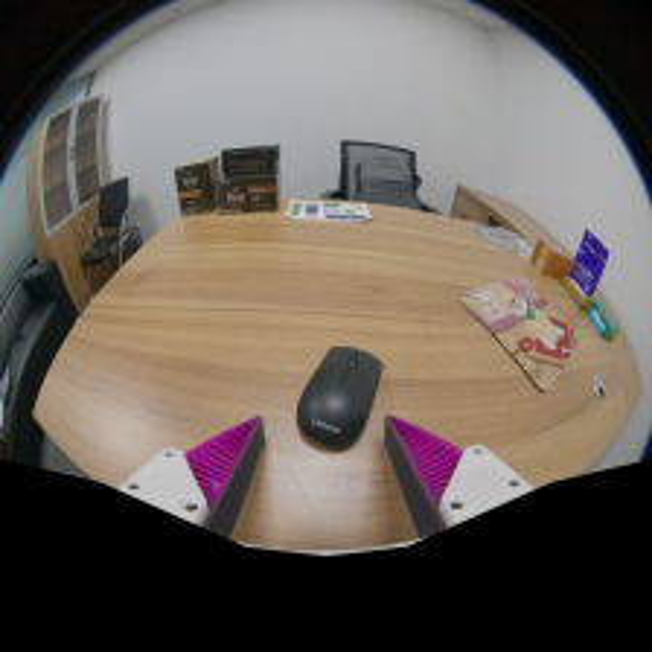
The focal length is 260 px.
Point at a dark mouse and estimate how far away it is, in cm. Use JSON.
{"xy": [336, 403], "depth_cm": 19.9}
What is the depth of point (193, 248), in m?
0.432
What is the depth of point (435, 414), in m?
0.223
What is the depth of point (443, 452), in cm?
10.5
